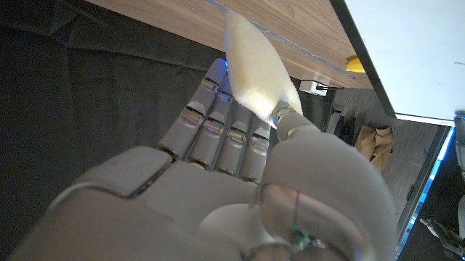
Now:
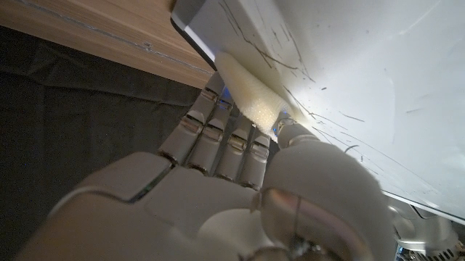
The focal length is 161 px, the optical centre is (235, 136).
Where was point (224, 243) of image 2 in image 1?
moved
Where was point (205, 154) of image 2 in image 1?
moved
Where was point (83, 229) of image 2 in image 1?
on the gripper
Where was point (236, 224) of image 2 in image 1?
moved
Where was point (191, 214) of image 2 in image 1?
moved
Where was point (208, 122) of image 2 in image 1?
moved
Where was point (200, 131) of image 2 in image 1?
moved
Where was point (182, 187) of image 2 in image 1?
moved
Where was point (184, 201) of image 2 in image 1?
moved
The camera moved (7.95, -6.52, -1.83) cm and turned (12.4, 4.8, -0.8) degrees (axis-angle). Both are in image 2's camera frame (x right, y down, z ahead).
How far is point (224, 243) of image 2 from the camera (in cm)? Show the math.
In image 1: it moved, so can't triangulate
Depth ≈ 5.1 cm
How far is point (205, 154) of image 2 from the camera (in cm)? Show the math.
In image 1: it moved, so can't triangulate
Depth ≈ 10.0 cm
